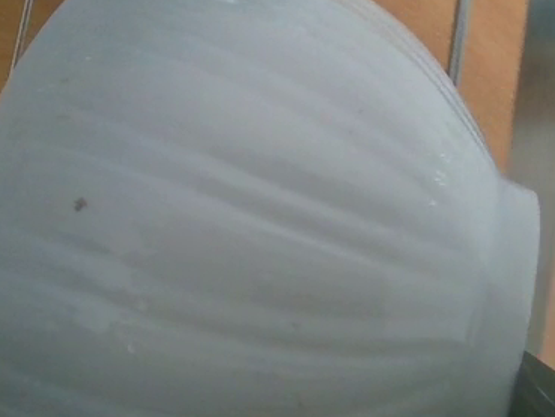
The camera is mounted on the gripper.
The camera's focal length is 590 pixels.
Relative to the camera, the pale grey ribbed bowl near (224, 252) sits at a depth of 7 centimeters.
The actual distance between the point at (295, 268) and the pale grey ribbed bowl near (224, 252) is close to 1 centimeter.
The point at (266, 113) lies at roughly 7 centimeters from the camera.
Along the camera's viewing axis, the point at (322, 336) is 7 centimeters out.
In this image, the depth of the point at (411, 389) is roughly 8 centimeters.
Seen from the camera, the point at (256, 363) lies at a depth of 7 centimeters.
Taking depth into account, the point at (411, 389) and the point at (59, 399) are 4 centimeters apart.
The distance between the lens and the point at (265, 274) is 7 centimeters.
